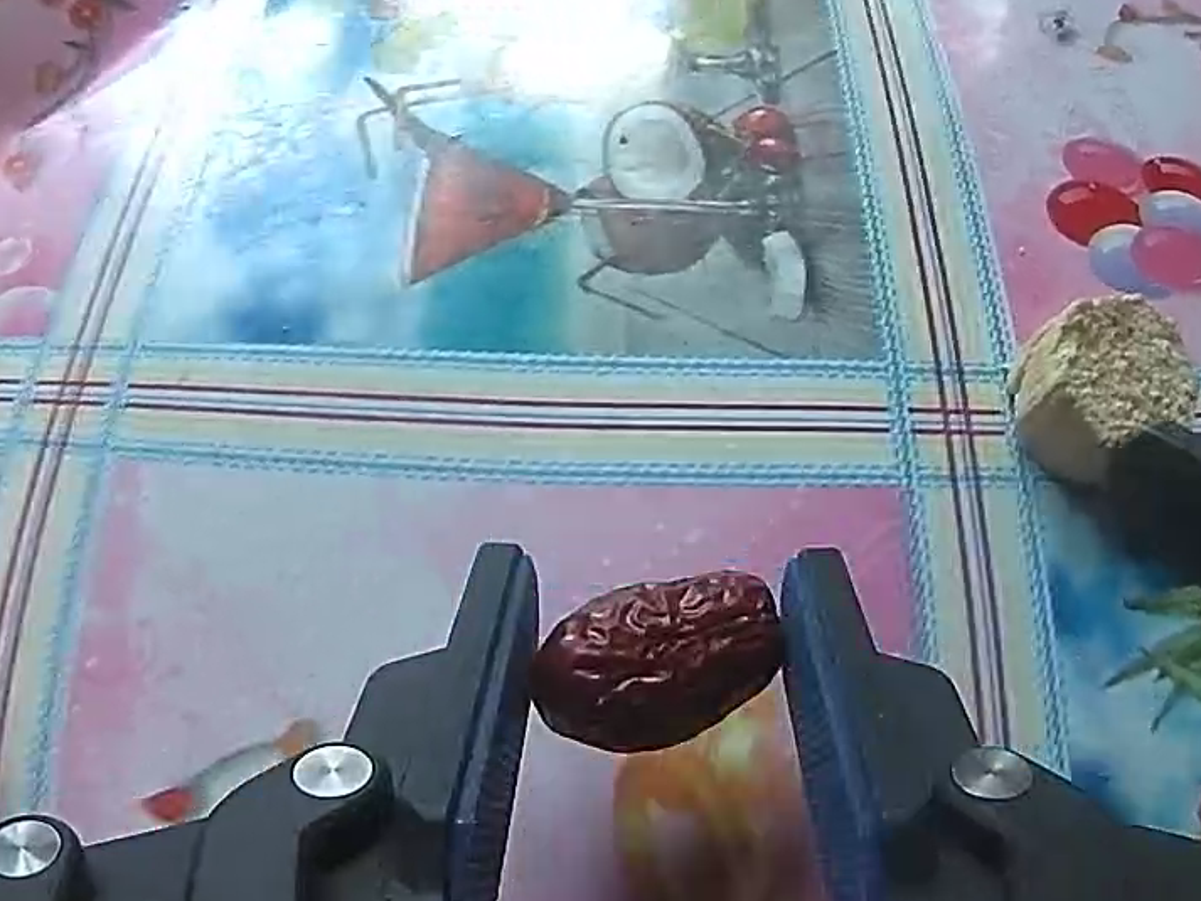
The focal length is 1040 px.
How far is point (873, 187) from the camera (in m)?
0.191
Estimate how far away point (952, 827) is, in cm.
7.7
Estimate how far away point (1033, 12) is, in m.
0.225
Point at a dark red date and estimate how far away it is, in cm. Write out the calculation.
Pixel: (644, 667)
Edge pixels: (643, 585), (670, 745)
Apparent span = √((670 - 643)² + (745 - 585)²) = 162 px
Real span ≈ 1.9 cm
Distance = focal length · real span / apparent span = 1040 · 1.9 / 162 = 12.2 cm
